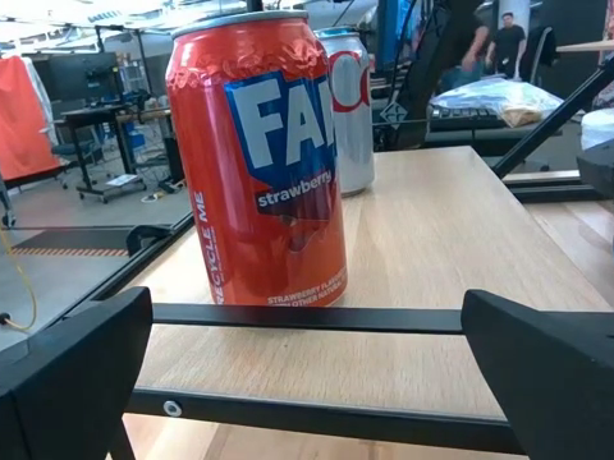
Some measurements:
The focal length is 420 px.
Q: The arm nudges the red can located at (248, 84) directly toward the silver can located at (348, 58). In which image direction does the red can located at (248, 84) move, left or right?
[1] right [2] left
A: 1
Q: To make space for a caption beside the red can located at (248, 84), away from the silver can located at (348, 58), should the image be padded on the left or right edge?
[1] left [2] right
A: 1
